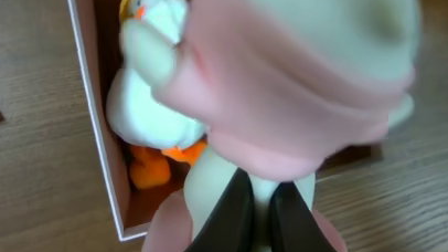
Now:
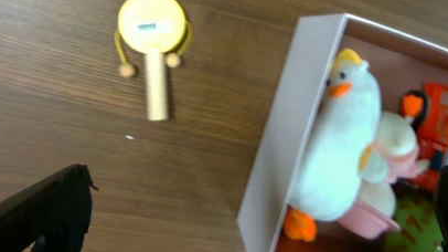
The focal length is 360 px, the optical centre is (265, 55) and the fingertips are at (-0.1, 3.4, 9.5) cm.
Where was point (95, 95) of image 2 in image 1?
out of view
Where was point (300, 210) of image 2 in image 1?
[152, 150]
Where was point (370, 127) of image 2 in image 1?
[174, 30]
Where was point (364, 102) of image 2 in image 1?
[158, 13]
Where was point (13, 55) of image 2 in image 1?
out of view
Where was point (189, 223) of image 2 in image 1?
[79, 213]
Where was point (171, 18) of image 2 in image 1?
out of view
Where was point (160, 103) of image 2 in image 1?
out of view
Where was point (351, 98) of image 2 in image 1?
[147, 17]
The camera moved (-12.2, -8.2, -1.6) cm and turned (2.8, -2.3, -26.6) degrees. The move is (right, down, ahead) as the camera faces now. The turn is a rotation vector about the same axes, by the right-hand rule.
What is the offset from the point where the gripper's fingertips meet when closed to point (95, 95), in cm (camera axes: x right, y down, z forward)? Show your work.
Same point in image 1: out of view, so can't triangulate
Depth by eye: about 28.8 cm
Right of the camera = (x - centre x) * depth / focal length = (95 - 265) * 28.8 / 360 = -13.6 cm
Down from the camera = (y - centre y) * depth / focal length = (95 - 55) * 28.8 / 360 = 3.2 cm
Offset = (right, down, depth) - fingertips = (-13.6, 3.2, 28.8) - (-0.1, 3.4, 9.5) = (-13.5, -0.2, 19.3) cm
Between the fingers? no
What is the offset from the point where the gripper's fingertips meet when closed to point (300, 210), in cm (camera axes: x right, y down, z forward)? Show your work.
Same point in image 1: (152, 150)
Lens distortion: small
With the camera's turn undone = (152, 150) rotated by (-2.8, 2.3, 26.6) degrees = (132, 109)
Shift in x = 132 - 300 = -168 px
Pixels from centre = 132 - 265 = -133 px
Depth = (focal length * move right - pixels from centre * move ahead) / shift = (360 * (-12.2) - (-133) * (-1.6)) / (-168) = (-4392 - 212.8) / (-168) = -4604.8 / (-168) = 27.4 cm
Right of the camera = (x - centre x) * depth / focal length = (300 - 265) * 27.4 / 360 = 2.7 cm
Down from the camera = (y - centre y) * depth / focal length = (210 - 55) * 27.4 / 360 = 11.8 cm
Offset = (right, down, depth) - fingertips = (2.7, 11.8, 27.4) - (-0.1, 3.4, 9.5) = (2.8, 8.4, 17.9) cm
Between the fingers? no
